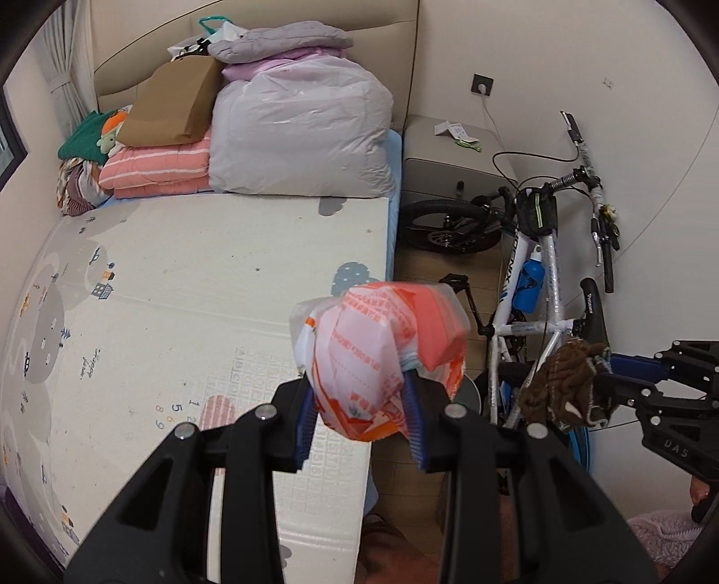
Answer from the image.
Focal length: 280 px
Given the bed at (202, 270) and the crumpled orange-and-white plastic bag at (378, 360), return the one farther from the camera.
The bed.

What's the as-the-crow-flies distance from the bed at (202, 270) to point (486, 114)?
1249 mm.

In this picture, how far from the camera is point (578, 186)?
589 mm.

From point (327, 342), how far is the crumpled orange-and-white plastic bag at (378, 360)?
18 mm.

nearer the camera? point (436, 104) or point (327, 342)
Point (327, 342).

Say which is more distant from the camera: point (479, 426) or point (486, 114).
Point (486, 114).

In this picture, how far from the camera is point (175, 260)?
604 mm.

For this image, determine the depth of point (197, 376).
466 mm.

